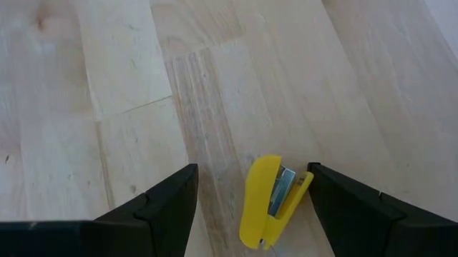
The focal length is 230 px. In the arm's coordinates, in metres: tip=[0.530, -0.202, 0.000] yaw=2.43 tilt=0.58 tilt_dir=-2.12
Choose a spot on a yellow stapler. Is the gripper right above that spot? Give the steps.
Yellow stapler: pixel (275, 185)
Spot straight below the gripper: (252, 171)
Error right in the picture ≈ 0.009 m
Error up in the picture ≈ -0.007 m
Picture right, in the arm's axes = (cos(yaw), sin(yaw)) = (cos(2.43), sin(2.43)) = (-0.757, 0.653)
Picture up, in the arm's axes = (-sin(yaw), cos(yaw)) = (-0.653, -0.757)
Move = error right · picture right + error up · picture up = 0.009 · (-0.757, 0.653) + (-0.007) · (-0.653, -0.757) = (-0.002, 0.011) m
Target = tip + move = (0.530, -0.202) + (-0.002, 0.011) = (0.528, -0.191) m
Distance to move = √((-0.002)² + 0.011²) = 0.011 m
Lined up (within 0.02 m)? 0.011 < 0.02, so yes
